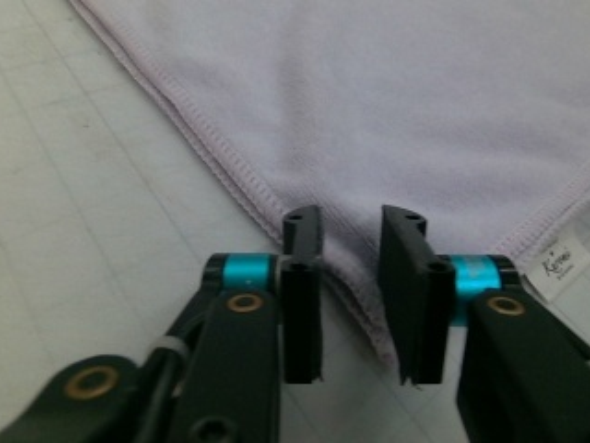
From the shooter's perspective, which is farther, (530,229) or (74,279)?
(530,229)

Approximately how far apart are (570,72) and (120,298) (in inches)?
8.94

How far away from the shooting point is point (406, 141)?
5.75 inches

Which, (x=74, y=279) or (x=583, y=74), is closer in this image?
(x=74, y=279)

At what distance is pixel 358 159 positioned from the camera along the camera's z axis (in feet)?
0.428

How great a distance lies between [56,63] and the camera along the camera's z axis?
0.496ft

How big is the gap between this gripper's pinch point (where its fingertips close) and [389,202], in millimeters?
20

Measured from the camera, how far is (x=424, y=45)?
190 mm

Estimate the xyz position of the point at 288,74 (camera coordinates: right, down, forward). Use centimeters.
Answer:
(-0.2, -5.9, 16.2)

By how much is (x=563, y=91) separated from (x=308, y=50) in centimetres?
12.4

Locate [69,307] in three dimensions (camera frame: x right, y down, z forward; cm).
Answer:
(-5.5, 2.1, 10.0)

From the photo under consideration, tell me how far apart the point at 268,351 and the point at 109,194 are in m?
0.085

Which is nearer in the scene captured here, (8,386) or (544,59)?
(8,386)

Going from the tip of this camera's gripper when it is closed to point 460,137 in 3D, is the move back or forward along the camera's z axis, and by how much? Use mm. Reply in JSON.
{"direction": "forward", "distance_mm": 41}

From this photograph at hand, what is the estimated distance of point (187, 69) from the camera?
0.519 ft

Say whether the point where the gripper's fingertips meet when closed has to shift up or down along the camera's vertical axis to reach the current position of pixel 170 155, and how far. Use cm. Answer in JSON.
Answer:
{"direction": "up", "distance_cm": 2.9}

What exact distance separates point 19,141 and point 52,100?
0.067 ft

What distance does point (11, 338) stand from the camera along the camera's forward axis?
3.72 inches

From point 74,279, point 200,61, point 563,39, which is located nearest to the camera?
point 74,279

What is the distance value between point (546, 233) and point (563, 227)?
1.0 centimetres

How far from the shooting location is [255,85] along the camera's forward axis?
0.158m

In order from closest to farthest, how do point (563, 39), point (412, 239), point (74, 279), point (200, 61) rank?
point (412, 239) → point (74, 279) → point (200, 61) → point (563, 39)

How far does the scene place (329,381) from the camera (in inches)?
3.88

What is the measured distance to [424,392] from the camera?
0.097 meters

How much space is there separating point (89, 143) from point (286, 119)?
0.217 feet

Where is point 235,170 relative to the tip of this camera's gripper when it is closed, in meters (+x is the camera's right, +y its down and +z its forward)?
(-0.034, -0.024, 0.016)

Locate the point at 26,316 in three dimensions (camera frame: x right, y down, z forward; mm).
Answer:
(-64, 23, 98)
